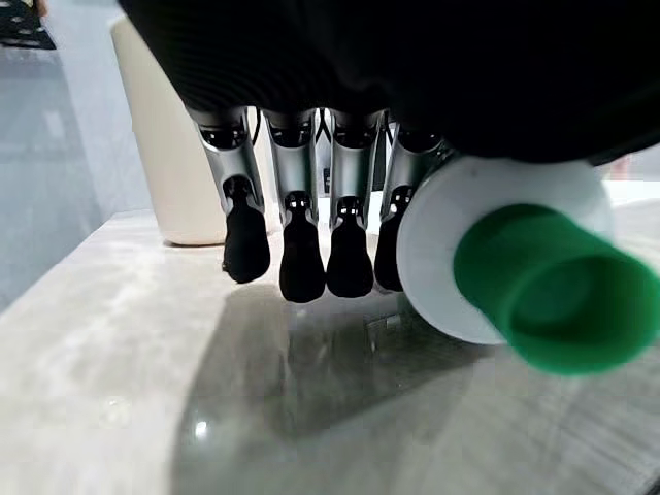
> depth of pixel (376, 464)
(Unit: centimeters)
Around 9.1 cm.
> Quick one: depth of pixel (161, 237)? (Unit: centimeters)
That's 33.2 cm.
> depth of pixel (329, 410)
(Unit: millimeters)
I'd estimate 109 mm.
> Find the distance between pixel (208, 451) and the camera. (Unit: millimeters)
Maybe 98 mm.
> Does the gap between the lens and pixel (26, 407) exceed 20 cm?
No
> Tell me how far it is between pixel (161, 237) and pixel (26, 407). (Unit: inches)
9.4 in
